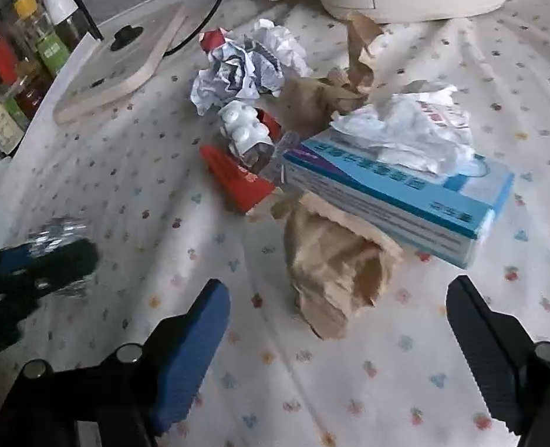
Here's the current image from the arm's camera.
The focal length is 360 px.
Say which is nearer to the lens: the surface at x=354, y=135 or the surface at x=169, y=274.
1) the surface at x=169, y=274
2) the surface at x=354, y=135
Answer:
2
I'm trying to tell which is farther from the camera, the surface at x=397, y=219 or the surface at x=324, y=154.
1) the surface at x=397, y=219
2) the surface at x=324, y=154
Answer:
2
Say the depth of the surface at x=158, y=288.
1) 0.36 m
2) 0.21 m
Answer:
2
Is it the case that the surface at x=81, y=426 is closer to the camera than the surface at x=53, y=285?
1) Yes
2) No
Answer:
2
